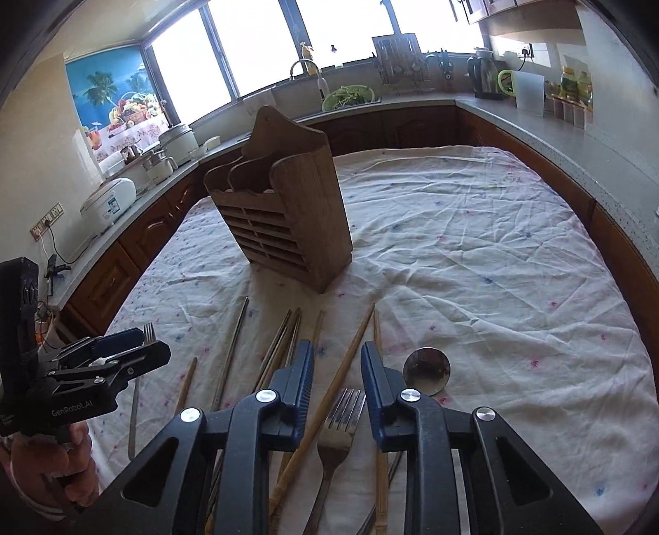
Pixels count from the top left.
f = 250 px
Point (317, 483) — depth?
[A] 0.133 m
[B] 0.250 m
[A] 0.133 m
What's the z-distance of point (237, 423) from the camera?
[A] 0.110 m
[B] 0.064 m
[B] 0.064 m
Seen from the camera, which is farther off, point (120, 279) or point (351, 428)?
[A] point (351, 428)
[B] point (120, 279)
[B] point (120, 279)
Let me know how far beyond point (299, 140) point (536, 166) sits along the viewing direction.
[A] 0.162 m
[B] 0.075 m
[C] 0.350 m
[A] 0.162 m
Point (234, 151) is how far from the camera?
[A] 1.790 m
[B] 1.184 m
[B] 1.184 m
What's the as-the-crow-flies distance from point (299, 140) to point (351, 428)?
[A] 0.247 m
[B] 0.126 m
[A] 0.247 m
